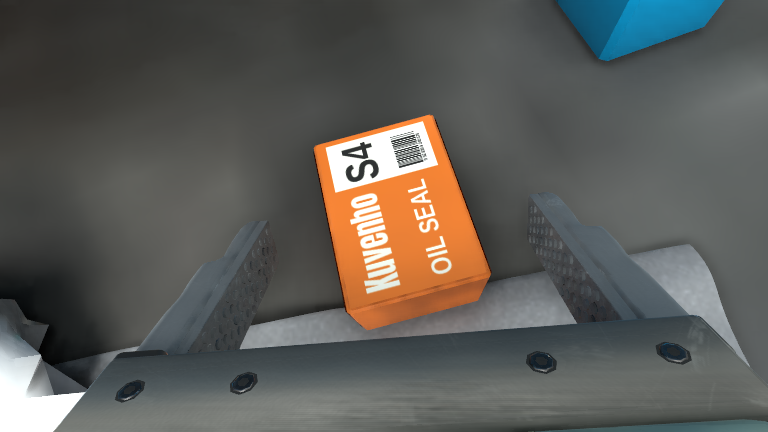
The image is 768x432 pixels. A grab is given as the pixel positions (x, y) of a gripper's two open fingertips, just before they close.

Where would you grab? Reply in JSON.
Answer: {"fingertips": [[318, 254], [481, 210]]}

